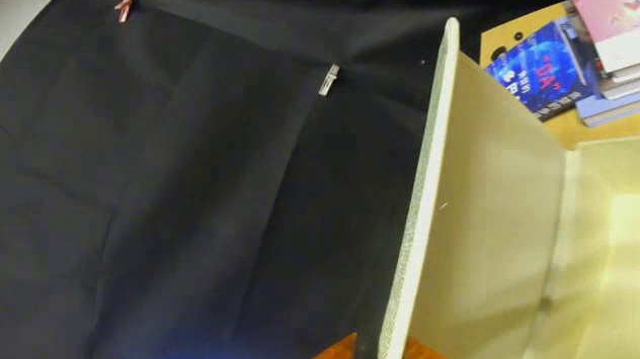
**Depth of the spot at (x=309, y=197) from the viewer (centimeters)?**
86 centimeters from the camera.

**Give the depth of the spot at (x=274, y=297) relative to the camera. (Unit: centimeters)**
81 centimeters, roughly.

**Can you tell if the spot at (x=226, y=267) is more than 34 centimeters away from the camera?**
Yes

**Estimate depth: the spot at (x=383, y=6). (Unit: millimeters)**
714 millimeters from the camera.

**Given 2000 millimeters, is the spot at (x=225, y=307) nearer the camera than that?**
Yes

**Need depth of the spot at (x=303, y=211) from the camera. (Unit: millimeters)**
Its depth is about 854 millimeters.

